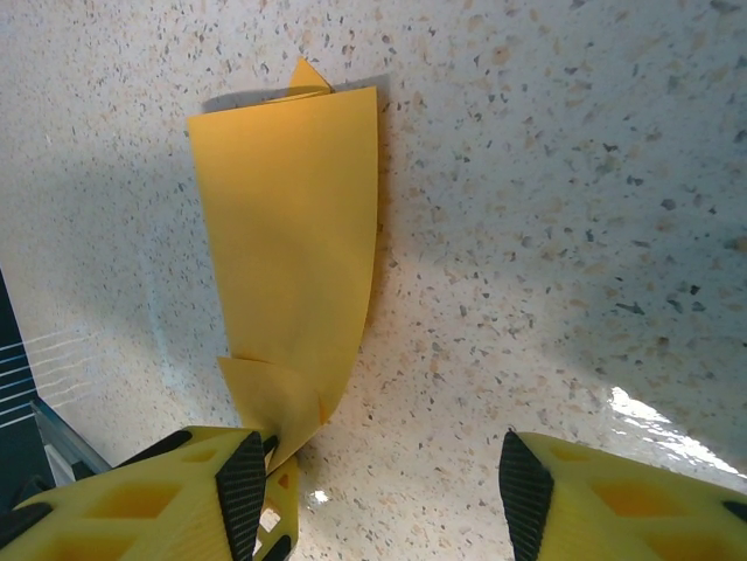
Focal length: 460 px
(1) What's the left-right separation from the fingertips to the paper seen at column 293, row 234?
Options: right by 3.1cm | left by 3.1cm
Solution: left by 3.1cm
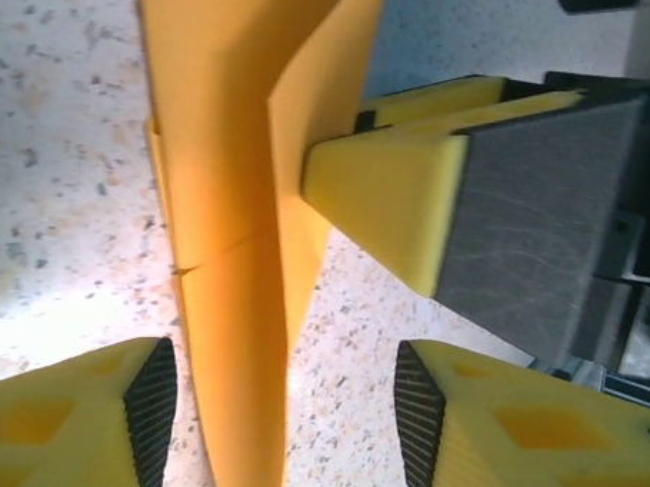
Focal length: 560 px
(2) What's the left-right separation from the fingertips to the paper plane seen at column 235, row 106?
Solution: left by 1.3cm
